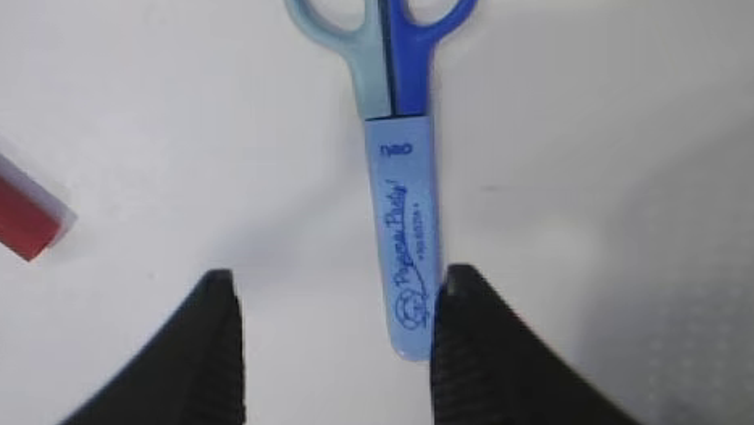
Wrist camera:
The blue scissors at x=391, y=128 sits 215 millimetres from the camera.
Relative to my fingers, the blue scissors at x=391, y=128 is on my right.
